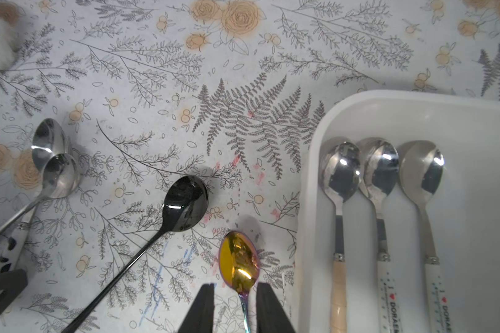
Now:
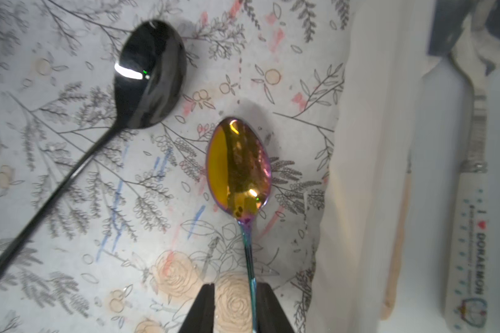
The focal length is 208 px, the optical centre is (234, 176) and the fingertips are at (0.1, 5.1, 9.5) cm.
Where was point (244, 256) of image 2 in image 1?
[243, 321]
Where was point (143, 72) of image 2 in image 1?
[182, 206]
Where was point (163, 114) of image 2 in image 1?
[193, 225]
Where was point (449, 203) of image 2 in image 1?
[373, 281]
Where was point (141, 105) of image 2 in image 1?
[180, 221]
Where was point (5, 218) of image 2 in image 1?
[78, 293]
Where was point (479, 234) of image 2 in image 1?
[391, 303]
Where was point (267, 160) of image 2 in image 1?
[256, 253]
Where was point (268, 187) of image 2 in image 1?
[257, 271]
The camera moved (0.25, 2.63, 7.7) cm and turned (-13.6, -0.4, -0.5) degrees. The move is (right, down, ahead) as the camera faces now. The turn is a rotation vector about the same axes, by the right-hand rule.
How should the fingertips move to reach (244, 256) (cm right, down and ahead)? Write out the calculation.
Same point in image 1: (243, 321)
Lens distortion: small
Without the rotation = (243, 321) rotated by (13.6, 0.4, 0.5) degrees = (242, 257)
Disparity in x = 242 − 244 = -2 px, too small to triangulate
Depth by eye ≈ 12.3 cm
Right of the camera ≈ 0.6 cm
Down from the camera ≈ 4.4 cm
Offset = (right, down, depth) − fingertips = (0.6, 4.4, 12.3) − (0.1, 5.1, 9.5) = (0.5, -0.7, 2.8) cm
Would closing now pinch that exact spot? no
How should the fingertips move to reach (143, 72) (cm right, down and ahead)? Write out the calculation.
Same point in image 1: (182, 206)
Lens distortion: small, but non-square pixels can throw off triangulation
Depth by eye ≈ 10.0 cm
Right of the camera ≈ -4.4 cm
Down from the camera ≈ -4.7 cm
Offset = (right, down, depth) − fingertips = (-4.4, -4.7, 10.0) − (0.1, 5.1, 9.5) = (-4.5, -9.8, 0.5) cm
Would closing now pinch that exact spot? no
